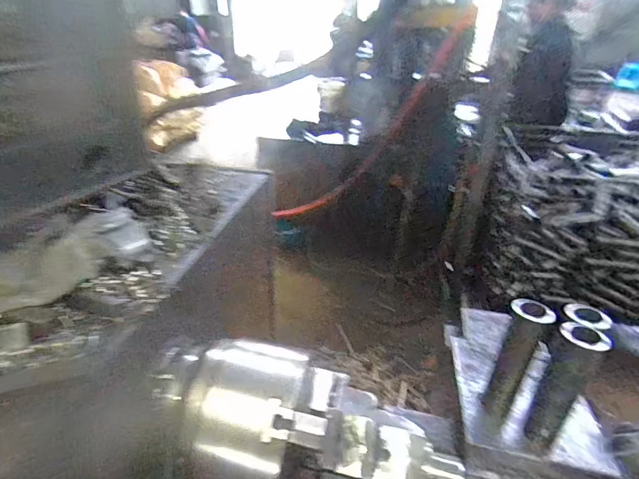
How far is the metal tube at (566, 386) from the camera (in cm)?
55.5
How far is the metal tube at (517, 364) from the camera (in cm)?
59.7
